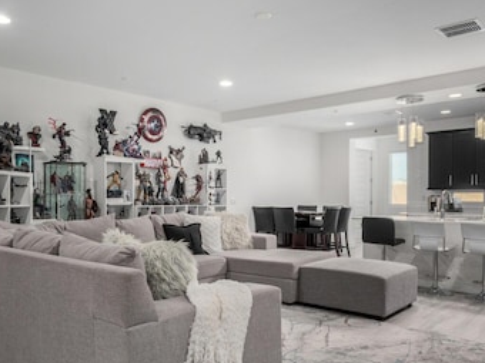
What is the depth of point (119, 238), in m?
3.51
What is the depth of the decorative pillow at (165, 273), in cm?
221.2
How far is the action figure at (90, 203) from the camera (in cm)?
584.0
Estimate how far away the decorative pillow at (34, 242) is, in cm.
265.3
